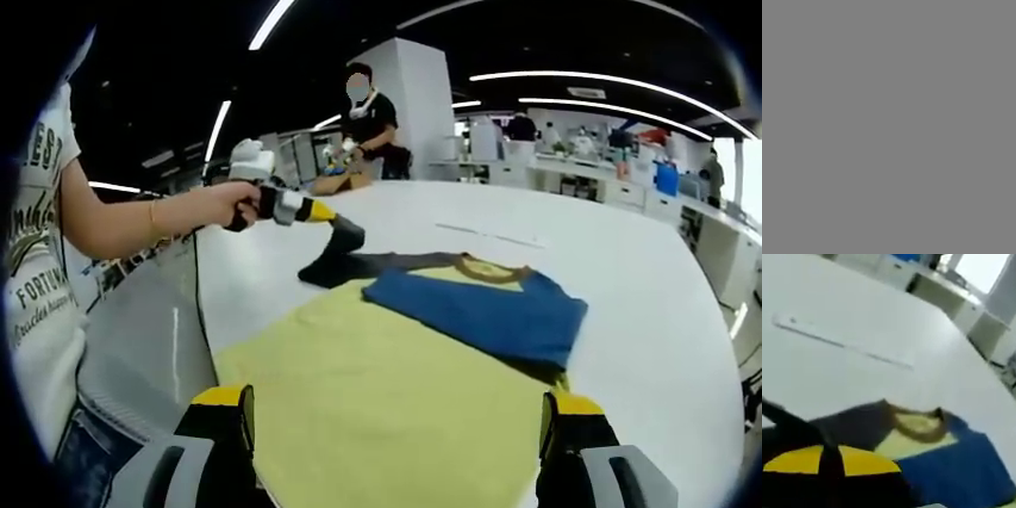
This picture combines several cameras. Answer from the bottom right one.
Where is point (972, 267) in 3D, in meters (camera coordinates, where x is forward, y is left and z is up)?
(4.815, -1.945, 2.347)

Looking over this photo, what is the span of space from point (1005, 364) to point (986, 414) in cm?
397.0

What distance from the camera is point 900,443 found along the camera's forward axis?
328mm

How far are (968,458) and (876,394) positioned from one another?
0.189 m

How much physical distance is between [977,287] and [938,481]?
509.9cm

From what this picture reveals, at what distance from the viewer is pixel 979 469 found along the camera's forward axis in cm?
37.3

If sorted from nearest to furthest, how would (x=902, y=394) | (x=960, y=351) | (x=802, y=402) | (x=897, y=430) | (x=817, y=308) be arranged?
(x=802, y=402) → (x=897, y=430) → (x=902, y=394) → (x=817, y=308) → (x=960, y=351)

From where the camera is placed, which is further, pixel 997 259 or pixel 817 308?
pixel 997 259

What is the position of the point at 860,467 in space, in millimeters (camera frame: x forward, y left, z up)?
(94, 10, -35)

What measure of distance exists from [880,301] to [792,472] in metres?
0.753

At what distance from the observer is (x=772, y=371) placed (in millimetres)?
298

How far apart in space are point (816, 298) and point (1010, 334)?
399.9 centimetres

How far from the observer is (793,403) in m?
0.280

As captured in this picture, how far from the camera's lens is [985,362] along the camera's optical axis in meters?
0.877

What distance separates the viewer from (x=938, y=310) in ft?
3.738

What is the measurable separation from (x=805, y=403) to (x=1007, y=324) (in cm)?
406.6

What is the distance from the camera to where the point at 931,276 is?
2.609m

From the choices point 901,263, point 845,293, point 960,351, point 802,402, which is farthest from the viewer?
point 901,263

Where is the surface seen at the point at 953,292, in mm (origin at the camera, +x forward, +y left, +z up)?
(2737, -804, 1007)

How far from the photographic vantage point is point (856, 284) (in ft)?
2.609

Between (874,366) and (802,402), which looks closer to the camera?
(802,402)

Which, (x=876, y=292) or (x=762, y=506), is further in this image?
(x=876, y=292)

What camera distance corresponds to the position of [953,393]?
21.27 inches
